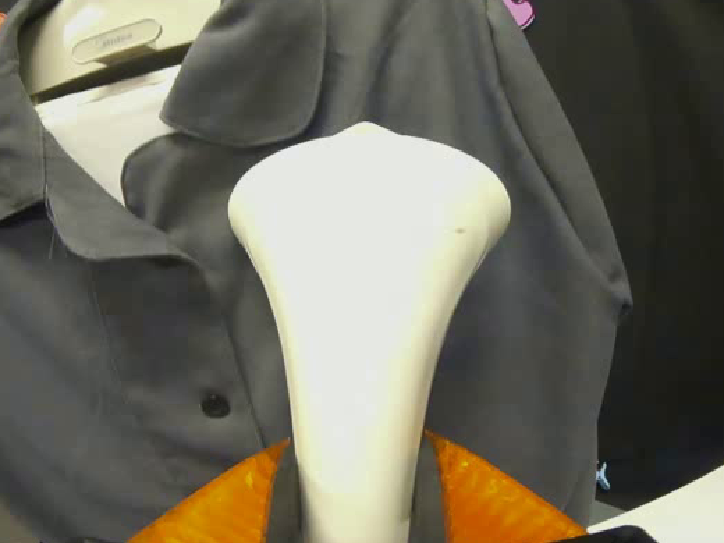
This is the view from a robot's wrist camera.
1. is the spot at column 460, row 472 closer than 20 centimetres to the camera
Yes
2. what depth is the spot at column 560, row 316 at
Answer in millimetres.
214 millimetres
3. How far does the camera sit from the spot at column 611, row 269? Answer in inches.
7.9 inches
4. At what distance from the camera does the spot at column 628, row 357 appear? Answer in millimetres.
1037 millimetres
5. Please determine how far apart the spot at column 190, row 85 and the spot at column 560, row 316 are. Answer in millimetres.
216 millimetres
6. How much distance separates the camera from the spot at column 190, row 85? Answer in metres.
0.173 metres
